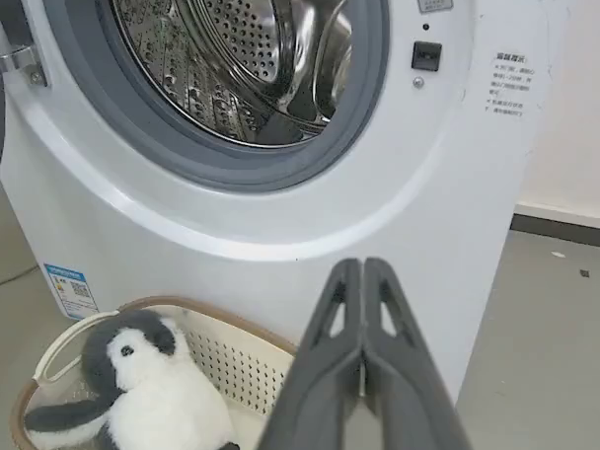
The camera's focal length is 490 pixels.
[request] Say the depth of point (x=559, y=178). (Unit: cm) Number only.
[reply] 88.6
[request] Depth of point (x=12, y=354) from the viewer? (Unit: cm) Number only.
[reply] 77.9
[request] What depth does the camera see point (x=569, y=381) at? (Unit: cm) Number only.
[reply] 68.3
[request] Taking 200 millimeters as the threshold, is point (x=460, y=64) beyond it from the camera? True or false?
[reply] true
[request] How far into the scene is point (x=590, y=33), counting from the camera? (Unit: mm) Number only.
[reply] 743
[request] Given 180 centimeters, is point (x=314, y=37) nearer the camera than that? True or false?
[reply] true
